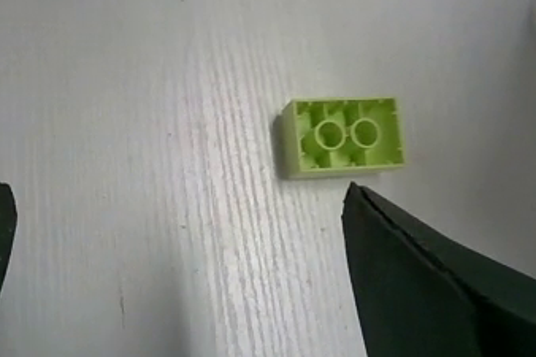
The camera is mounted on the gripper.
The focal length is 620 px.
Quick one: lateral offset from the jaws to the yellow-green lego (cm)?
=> 6.5cm right
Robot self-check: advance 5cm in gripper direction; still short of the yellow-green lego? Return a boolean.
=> True
